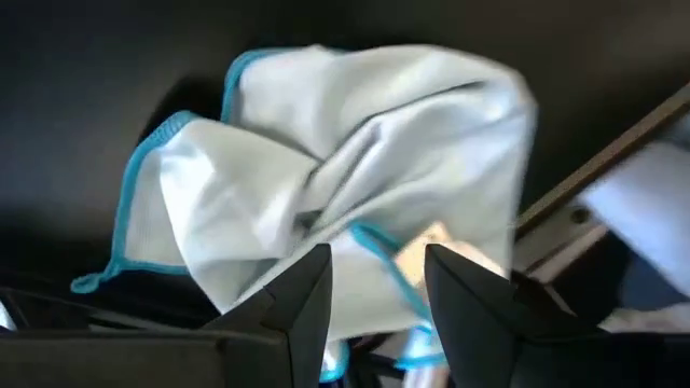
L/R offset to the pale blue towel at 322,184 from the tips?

left: 2.2cm

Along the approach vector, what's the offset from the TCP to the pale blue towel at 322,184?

6.4cm

